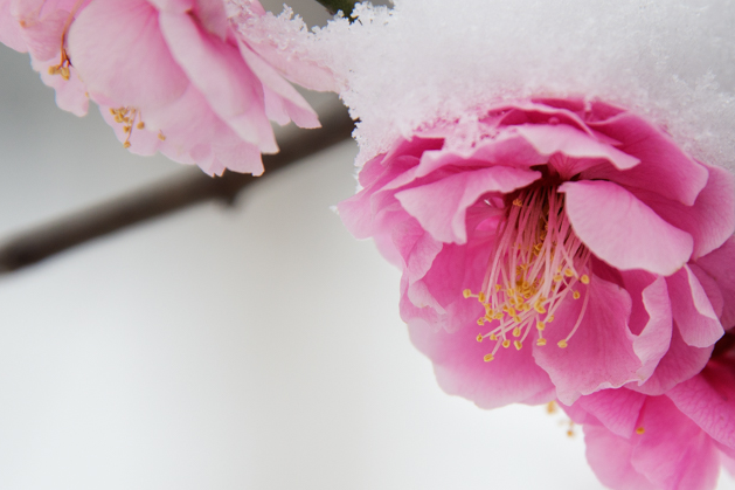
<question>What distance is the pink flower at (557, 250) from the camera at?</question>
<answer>5.4 centimeters</answer>
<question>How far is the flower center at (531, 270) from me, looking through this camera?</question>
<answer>5.7 centimeters</answer>
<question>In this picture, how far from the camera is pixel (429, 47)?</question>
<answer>5.1 centimeters</answer>
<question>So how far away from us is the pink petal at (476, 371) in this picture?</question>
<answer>5.8 centimeters</answer>
